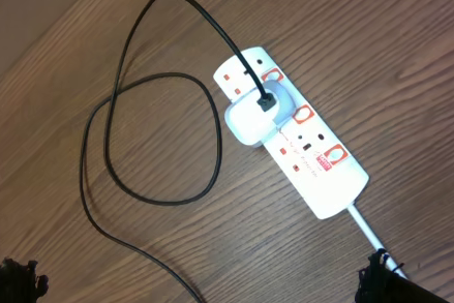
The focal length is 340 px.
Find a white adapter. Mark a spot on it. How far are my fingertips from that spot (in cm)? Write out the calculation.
Where the fingertips would meet: pixel (197, 280), depth ≈ 9.5 cm
White adapter: pixel (282, 124), depth ≈ 35.3 cm
Ahead = object depth - fingertip depth = 35.3 - 9.5 = 25.8 cm
Right of the fingertips ≈ 8.8 cm
Down from the fingertips ≈ -6.9 cm
Straight-line distance = √(ahead² + right² + down²) = √(25.8² + 8.8² + (-6.9)²) = 28.1 cm
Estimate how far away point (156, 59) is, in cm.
45.6
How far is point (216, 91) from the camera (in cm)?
42.0
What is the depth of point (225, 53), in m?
0.420
